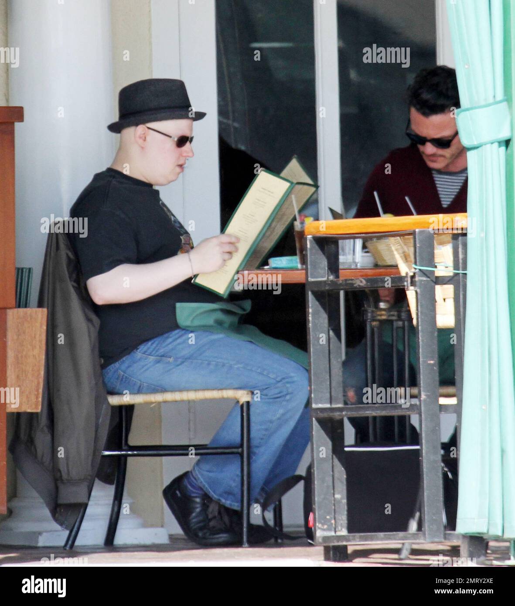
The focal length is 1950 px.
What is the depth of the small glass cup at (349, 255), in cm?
644.9
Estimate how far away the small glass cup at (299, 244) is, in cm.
660.5
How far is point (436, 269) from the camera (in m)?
5.074
